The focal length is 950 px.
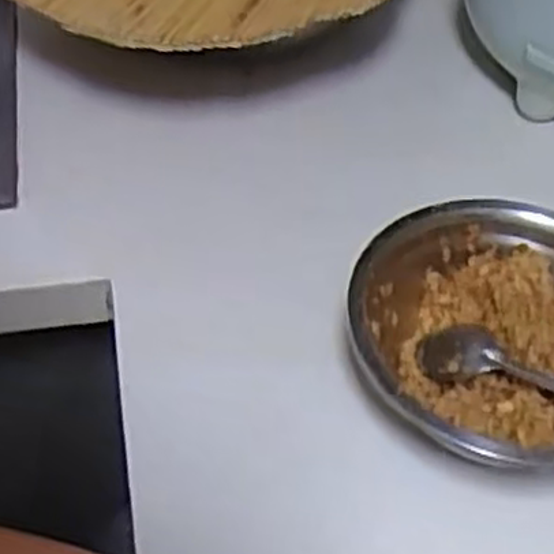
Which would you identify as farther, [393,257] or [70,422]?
[70,422]

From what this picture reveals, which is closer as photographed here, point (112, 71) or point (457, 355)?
point (457, 355)

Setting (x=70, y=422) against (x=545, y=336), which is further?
(x=70, y=422)

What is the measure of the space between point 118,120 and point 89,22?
0.116 m

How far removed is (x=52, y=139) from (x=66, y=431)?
0.204 m

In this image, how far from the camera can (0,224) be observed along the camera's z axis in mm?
600

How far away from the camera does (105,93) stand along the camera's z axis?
2.360ft

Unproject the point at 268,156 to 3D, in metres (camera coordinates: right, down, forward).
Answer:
(-0.006, -0.085, 0.664)

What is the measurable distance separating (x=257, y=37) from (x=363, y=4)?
0.078m

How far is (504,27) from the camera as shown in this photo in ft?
2.290

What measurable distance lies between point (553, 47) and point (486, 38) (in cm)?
6.7

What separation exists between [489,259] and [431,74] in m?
0.237

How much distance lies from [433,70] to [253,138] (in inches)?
6.53

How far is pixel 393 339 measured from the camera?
21.30 inches

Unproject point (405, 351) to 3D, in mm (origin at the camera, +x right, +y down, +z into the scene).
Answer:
(74, 42, 542)

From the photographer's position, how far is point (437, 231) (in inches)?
21.41

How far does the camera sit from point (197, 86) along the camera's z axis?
73.9 cm

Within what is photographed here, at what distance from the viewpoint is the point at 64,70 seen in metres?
0.732

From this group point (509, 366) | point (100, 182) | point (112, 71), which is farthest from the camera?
point (112, 71)

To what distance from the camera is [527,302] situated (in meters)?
0.518

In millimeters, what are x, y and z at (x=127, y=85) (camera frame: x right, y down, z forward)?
(-116, -149, 731)

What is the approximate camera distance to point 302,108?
708 millimetres

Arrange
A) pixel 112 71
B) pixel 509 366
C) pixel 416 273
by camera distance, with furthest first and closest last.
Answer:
pixel 112 71 → pixel 416 273 → pixel 509 366
